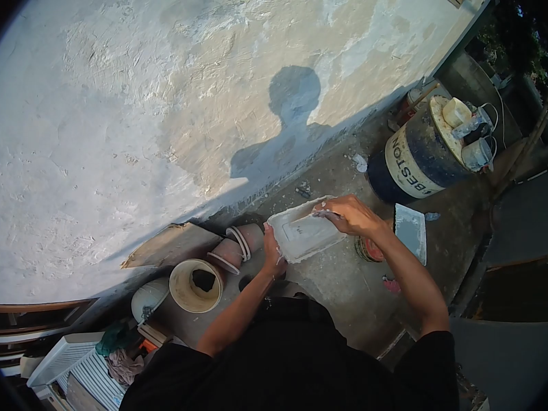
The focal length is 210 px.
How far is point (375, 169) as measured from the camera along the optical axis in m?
1.610

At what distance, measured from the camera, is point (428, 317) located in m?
0.266

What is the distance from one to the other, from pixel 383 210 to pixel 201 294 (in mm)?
1596

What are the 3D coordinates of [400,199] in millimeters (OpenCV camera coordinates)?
(1028, -52, 1490)

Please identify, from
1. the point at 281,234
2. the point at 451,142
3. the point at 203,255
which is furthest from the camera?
the point at 203,255

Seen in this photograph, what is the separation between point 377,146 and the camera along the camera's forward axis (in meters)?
1.805

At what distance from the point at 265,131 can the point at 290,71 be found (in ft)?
0.850

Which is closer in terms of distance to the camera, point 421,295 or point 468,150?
point 421,295

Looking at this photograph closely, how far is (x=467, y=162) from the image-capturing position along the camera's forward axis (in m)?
0.786

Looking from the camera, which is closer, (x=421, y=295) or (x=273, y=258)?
(x=421, y=295)

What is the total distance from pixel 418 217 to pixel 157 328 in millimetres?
2029

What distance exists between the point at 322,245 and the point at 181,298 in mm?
1002

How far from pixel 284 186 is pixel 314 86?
0.952 m

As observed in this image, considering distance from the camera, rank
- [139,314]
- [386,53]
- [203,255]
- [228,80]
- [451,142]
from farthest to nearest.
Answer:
[203,255], [139,314], [451,142], [386,53], [228,80]

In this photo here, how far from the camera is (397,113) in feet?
6.524

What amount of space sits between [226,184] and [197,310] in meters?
0.729

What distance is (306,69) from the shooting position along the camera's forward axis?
536mm

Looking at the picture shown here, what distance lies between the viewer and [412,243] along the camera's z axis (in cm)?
113.6

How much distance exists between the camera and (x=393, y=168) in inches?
53.11

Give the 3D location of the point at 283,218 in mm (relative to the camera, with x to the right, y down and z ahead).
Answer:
(23, 30, 495)

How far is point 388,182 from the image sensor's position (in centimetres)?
145.9

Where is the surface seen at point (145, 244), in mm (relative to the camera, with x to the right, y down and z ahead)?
(-553, 168, 769)

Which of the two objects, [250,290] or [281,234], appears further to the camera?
[281,234]
